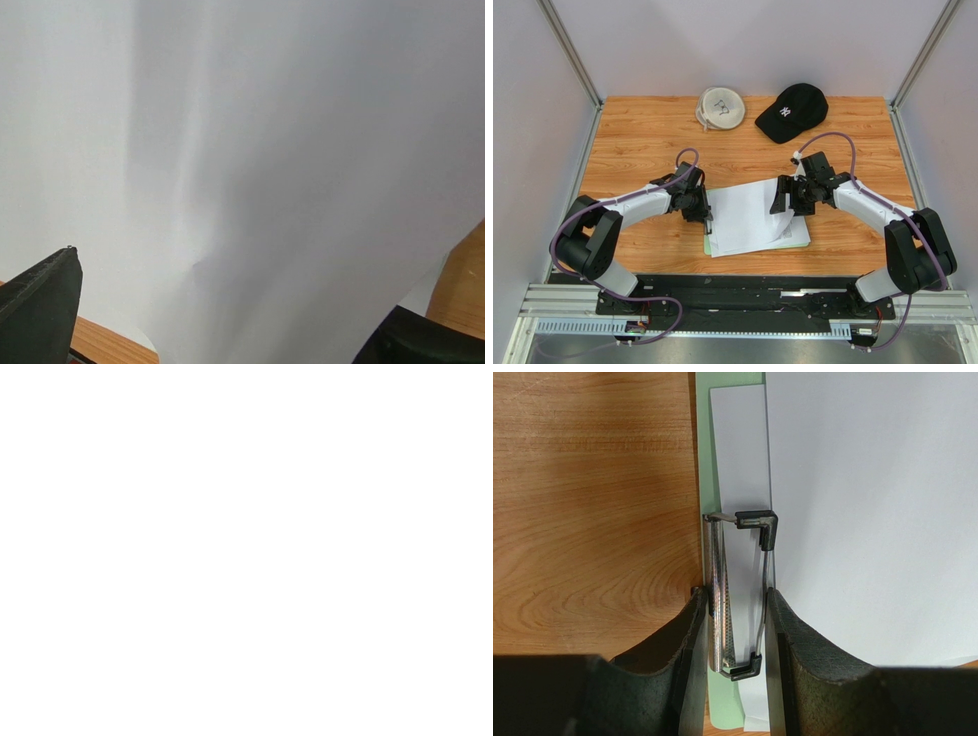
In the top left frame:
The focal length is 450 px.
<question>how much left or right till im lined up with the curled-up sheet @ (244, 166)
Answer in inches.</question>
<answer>1 in to the right</answer>
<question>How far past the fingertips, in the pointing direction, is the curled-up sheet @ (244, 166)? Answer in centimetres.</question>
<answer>about 5 cm</answer>
